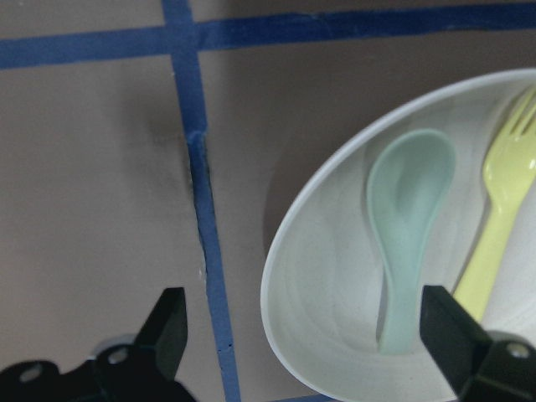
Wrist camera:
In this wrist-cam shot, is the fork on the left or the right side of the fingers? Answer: Right.
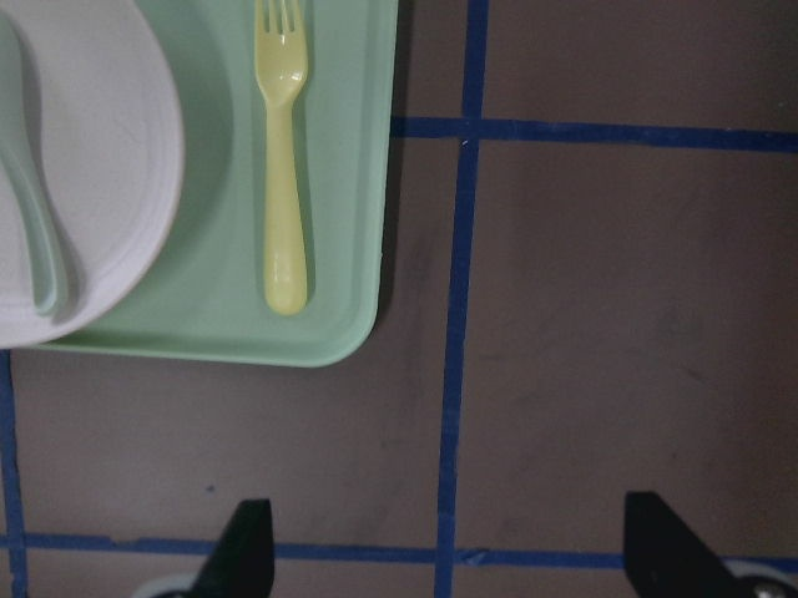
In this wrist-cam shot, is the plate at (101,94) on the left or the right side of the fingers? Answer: Left.
